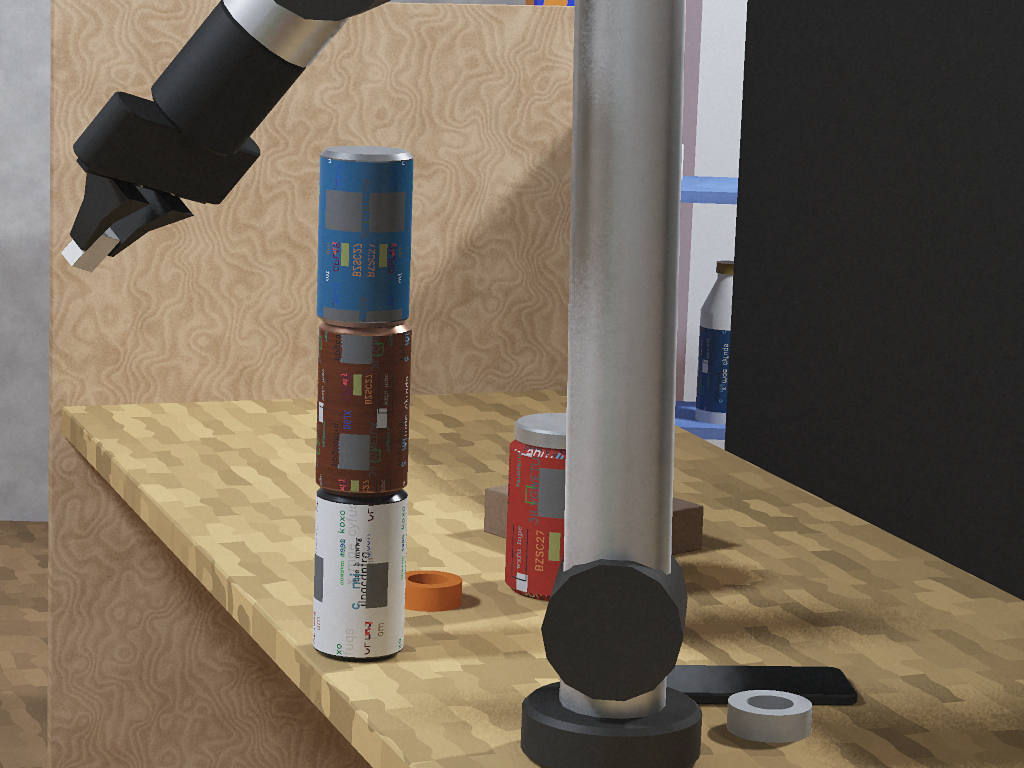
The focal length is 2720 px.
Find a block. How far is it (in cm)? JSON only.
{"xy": [92, 253], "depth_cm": 173.8}
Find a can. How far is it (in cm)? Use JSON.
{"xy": [359, 576], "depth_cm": 194.1}
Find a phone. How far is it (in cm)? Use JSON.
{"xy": [773, 678], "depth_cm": 192.6}
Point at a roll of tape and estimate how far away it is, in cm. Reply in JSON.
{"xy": [432, 591], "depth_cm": 209.5}
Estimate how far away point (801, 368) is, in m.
2.929
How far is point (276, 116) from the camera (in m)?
2.849
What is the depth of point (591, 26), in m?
1.664
